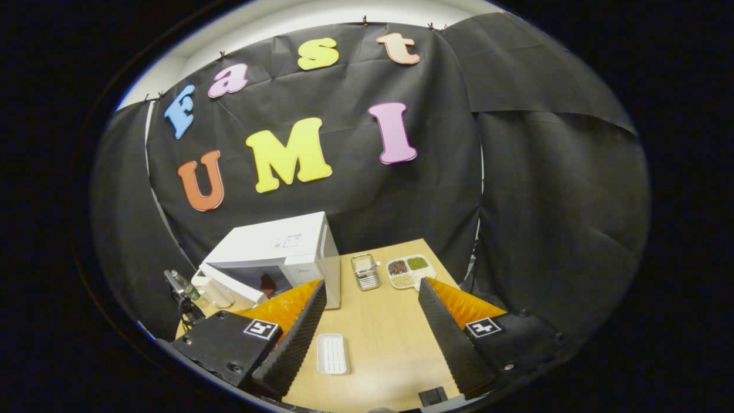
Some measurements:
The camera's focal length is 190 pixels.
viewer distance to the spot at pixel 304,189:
0.83 meters
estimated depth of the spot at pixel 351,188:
0.84 meters
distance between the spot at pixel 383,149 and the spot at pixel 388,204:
0.29 meters
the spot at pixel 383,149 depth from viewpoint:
0.80 meters
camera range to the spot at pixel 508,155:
0.64 meters
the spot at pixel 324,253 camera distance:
0.52 meters
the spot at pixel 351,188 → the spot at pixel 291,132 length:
0.41 meters
